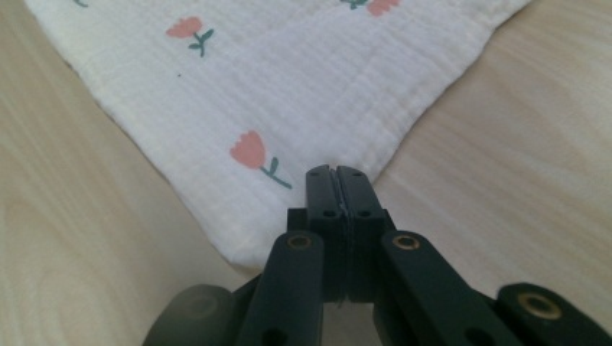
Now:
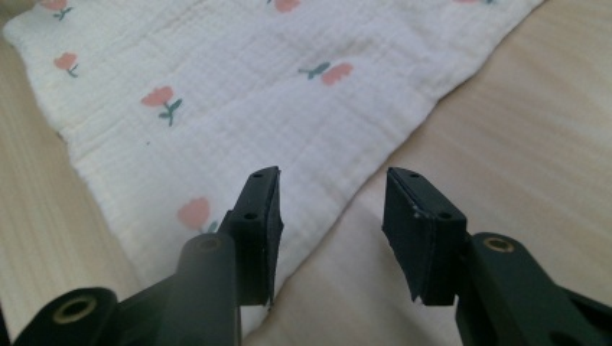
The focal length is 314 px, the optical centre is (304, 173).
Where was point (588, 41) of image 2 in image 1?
[564, 65]
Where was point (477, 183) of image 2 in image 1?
hidden
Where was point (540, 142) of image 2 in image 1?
[503, 192]
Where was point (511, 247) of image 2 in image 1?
on the gripper
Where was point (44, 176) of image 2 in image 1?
out of view
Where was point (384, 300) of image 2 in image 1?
out of view
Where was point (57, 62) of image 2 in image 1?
out of view
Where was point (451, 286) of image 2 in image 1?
on the gripper
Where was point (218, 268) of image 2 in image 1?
on the gripper
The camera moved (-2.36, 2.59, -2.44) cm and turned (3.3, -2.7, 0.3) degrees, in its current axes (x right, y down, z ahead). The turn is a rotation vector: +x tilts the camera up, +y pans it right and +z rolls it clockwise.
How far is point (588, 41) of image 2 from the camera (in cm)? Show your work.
Match in image 1: (564, 65)
Lens distortion: small
With the camera's turn undone = (564, 65) rotated by (-3.3, 2.7, -0.3) degrees = (584, 79)
Shift in y = 79 - 41 = 38 px
Pixels from centre = 79 - 173 = -94 px
Depth = (focal length * move down - pixels from centre * move ahead) / shift = (314 * 2.59 - (-94) * (-2.44)) / 38 = (813.26 - 229.36) / 38 = 583.9 / 38 = 15.4 cm
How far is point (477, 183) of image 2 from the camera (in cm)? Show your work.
Match in image 1: hidden, so can't triangulate
Depth by eye ~ 12.6 cm
